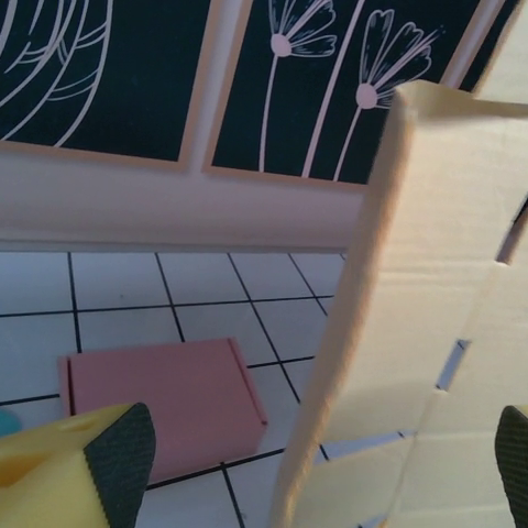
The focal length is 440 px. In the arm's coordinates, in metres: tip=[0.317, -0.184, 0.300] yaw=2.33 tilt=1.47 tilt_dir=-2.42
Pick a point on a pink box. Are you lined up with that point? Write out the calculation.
Pink box: at (195, 387)
Spot straight below the gripper: below the image
Error right in the image ≈ -0.026 m
Error up in the image ≈ 0.202 m
Image right, in the arm's axes = (cos(yaw), sin(yaw)) = (cos(2.33), sin(2.33)) = (-0.688, 0.725)
Image up, in the arm's axes = (-sin(yaw), cos(yaw)) = (-0.725, -0.688)
Move = error right * image right + error up * image up = -0.026 * (-0.688, 0.725) + 0.202 * (-0.725, -0.688) = (-0.129, -0.158) m
Target = tip + move = (0.317, -0.184) + (-0.129, -0.158) = (0.188, -0.342) m
Length of the move = sqrt((-0.129)^2 + (-0.158)^2) = 0.204 m
Lined up (within 0.02 m)? 0.204 >= 0.02, so no
